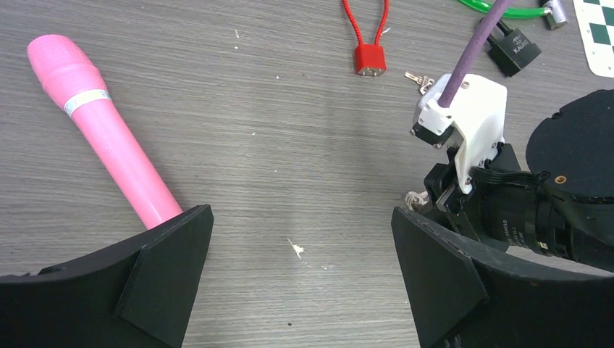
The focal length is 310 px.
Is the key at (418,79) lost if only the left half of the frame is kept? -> yes
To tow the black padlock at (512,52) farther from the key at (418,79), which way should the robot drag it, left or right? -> right
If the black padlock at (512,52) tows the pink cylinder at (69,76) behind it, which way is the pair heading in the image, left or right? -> right
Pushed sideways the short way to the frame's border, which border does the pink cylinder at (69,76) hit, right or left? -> left
